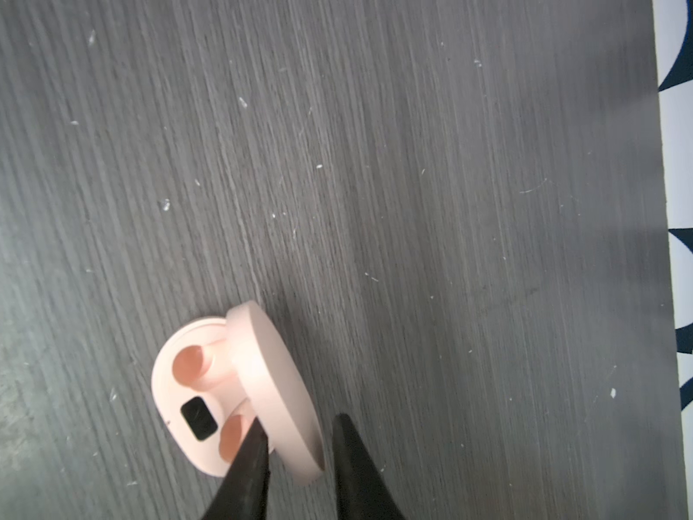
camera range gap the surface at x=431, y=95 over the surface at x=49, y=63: 8 cm.
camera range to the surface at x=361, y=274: 15 cm.
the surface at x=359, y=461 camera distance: 7 cm.
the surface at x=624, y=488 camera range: 28 cm.
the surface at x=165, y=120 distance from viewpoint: 11 cm.
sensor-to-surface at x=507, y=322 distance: 21 cm.
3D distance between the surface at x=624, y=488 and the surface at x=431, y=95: 34 cm.
